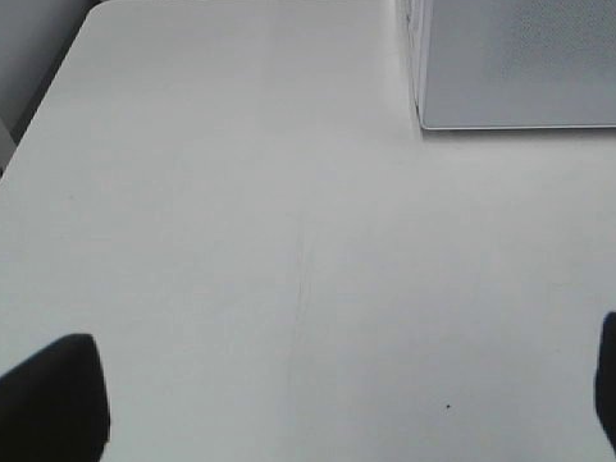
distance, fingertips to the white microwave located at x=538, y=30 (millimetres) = 407
